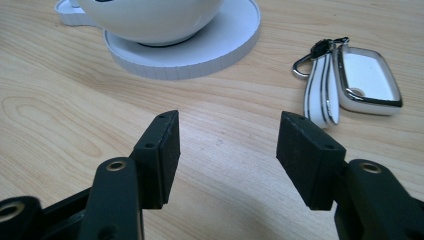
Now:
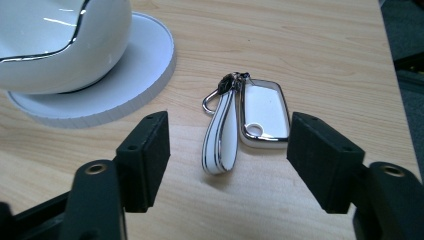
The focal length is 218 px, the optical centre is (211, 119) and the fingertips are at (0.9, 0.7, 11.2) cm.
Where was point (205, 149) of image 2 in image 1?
[307, 103]
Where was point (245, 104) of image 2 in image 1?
[344, 68]
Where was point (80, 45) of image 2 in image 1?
out of view
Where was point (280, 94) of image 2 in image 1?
[382, 62]
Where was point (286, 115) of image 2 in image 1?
[392, 82]
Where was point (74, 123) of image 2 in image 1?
[167, 73]
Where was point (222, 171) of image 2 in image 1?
[329, 125]
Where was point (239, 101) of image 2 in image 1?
[336, 65]
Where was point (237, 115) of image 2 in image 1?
[336, 77]
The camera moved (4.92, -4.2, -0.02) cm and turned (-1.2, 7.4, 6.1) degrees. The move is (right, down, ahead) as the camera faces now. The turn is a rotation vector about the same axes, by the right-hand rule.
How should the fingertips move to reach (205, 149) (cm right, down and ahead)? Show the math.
Match in image 1: (307, 103)
Lens distortion: small
Without the rotation = (307, 103) rotated by (1.2, -7.4, -6.1) degrees = (273, 91)
Disparity in x = 273 - 205 = 68 px
Pixels from centre = 273 - 211 = 62 px
Depth = (focal length * move right - pixels from centre * move ahead) / disparity = (218 * 4.92 - 62 * (-0.02)) / 68 = (1072.56 - (-1.24)) / 68 = 1073.8 / 68 = 15.8 cm
Right of the camera = (x - centre x) * depth / focal length = (205 - 211) * 15.8 / 218 = -0.4 cm
Down from the camera = (y - centre y) * depth / focal length = (149 - 119) * 15.8 / 218 = 2.2 cm
Offset = (right, down, depth) - fingertips = (-0.4, 2.2, 15.8) - (0.9, 0.7, 11.2) = (-1.3, 1.5, 4.6) cm
Would the fingertips close on that exact spot? no
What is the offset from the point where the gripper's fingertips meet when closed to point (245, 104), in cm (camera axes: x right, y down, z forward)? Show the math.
Match in image 1: (344, 68)
Lens distortion: small
Without the rotation = (344, 68) rotated by (1.2, -7.4, -6.1) degrees = (303, 55)
Disparity in x = 303 - 245 = 58 px
Pixels from centre = 303 - 211 = 92 px
Depth = (focal length * move right - pixels from centre * move ahead) / disparity = (218 * 4.92 - 92 * (-0.02)) / 58 = (1072.56 - (-1.84)) / 58 = 1074.4 / 58 = 18.5 cm
Right of the camera = (x - centre x) * depth / focal length = (245 - 211) * 18.5 / 218 = 2.9 cm
Down from the camera = (y - centre y) * depth / focal length = (104 - 119) * 18.5 / 218 = -1.3 cm
Offset = (right, down, depth) - fingertips = (2.9, -1.3, 18.5) - (0.9, 0.7, 11.2) = (2.0, -2.0, 7.3) cm
Would the fingertips close on that exact spot? no
